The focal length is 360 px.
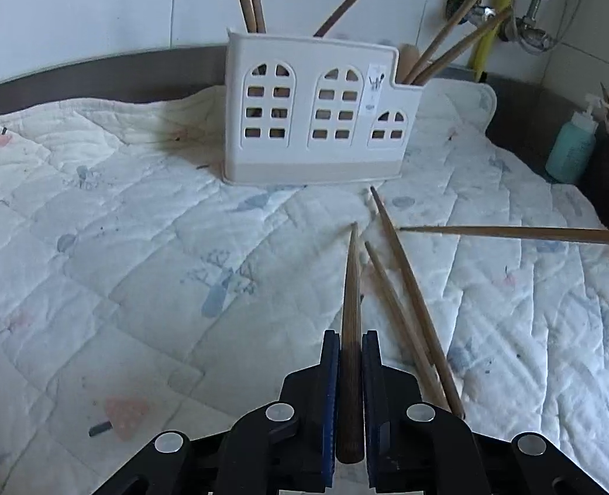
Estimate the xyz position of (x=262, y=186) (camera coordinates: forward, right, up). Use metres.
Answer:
(0.339, -0.040, 0.058)

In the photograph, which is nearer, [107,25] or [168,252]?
[168,252]

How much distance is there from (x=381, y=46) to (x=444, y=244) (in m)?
0.184

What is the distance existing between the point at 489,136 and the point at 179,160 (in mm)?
514

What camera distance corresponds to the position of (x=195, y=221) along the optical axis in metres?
0.288

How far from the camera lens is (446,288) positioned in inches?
10.00

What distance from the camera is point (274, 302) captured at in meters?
0.231

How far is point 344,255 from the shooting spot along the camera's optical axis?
0.273 m

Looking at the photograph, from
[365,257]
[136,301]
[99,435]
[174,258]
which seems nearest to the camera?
[99,435]

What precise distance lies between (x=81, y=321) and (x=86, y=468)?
98 millimetres

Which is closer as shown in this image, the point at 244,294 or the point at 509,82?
the point at 244,294

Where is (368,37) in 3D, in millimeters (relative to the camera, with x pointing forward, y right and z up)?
(422, 78, 283)

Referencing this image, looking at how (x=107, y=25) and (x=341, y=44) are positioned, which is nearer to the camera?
(x=341, y=44)

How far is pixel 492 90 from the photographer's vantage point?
0.487 metres

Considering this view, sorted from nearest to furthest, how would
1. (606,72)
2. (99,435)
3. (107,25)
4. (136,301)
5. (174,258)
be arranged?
(99,435), (136,301), (174,258), (107,25), (606,72)

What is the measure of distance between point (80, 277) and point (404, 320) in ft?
0.757

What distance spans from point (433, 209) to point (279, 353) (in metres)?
0.221

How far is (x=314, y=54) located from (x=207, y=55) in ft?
0.510

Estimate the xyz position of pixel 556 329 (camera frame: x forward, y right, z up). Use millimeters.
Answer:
(224, 192, -64)

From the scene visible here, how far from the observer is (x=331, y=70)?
0.283 meters

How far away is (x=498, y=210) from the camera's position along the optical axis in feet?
1.158

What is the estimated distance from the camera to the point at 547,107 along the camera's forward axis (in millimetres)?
533

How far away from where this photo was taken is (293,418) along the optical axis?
78 millimetres
